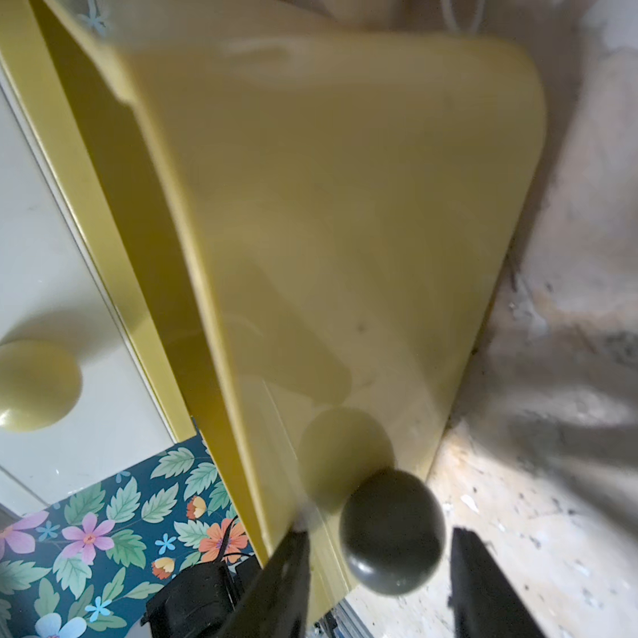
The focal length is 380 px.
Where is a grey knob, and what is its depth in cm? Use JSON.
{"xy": [391, 520], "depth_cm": 9.0}
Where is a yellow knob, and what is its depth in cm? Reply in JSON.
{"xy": [25, 381], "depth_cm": 12.1}
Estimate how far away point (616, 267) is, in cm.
6.9
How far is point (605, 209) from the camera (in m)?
0.067
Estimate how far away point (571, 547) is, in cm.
9.9
